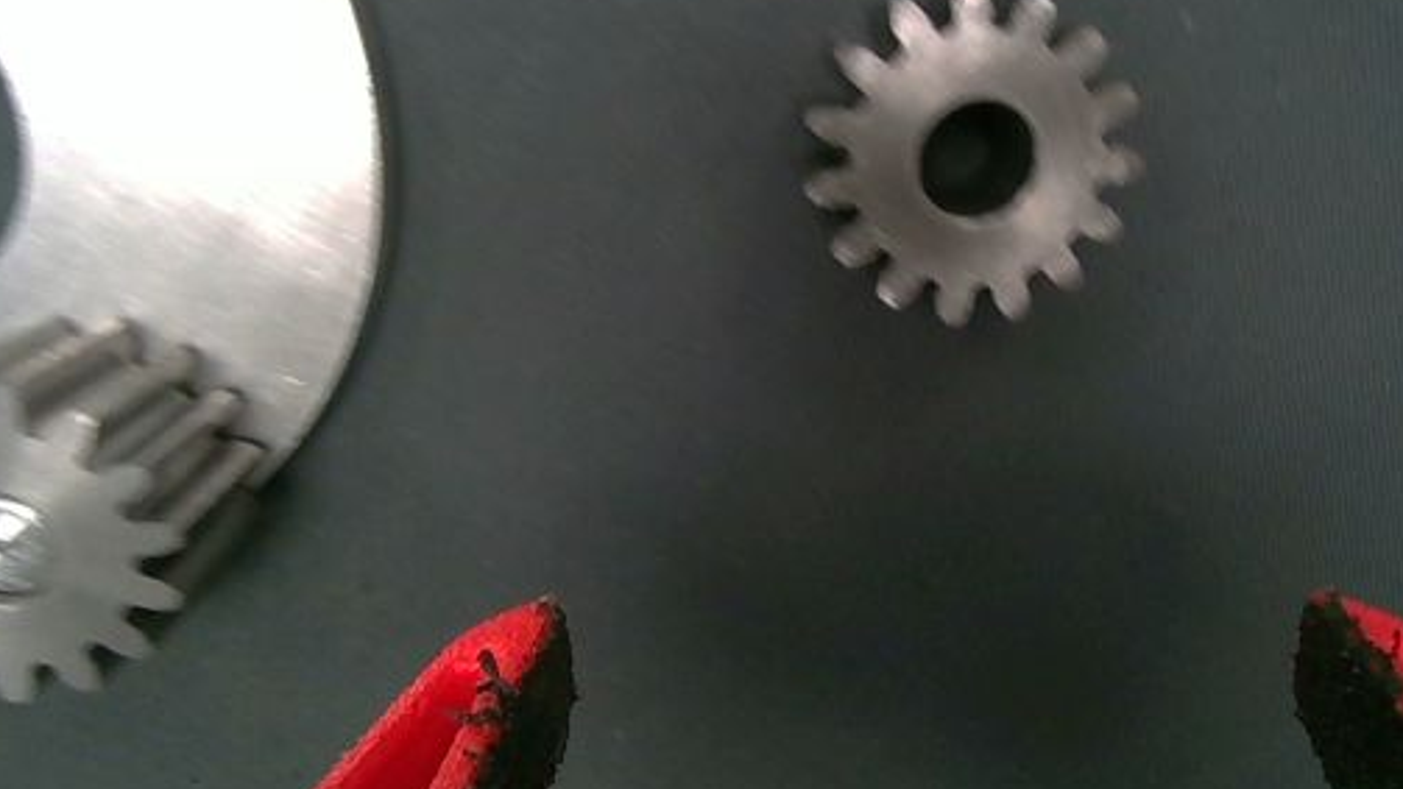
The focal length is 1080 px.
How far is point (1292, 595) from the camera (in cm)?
18.7
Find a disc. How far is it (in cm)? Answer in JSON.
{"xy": [207, 196], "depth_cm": 14.0}
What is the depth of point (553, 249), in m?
0.155
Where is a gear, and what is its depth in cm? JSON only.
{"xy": [54, 528], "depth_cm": 12.4}
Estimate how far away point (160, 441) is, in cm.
13.4
